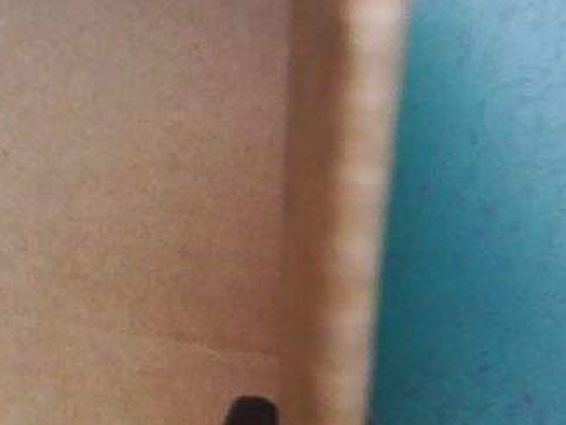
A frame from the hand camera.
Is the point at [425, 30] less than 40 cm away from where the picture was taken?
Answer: yep
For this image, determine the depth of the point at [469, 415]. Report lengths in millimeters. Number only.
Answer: 220
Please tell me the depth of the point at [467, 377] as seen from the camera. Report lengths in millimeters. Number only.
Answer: 220
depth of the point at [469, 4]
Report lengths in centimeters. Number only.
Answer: 21.6
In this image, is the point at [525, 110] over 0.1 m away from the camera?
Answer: yep
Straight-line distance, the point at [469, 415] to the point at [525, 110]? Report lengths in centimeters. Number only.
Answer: 7.9
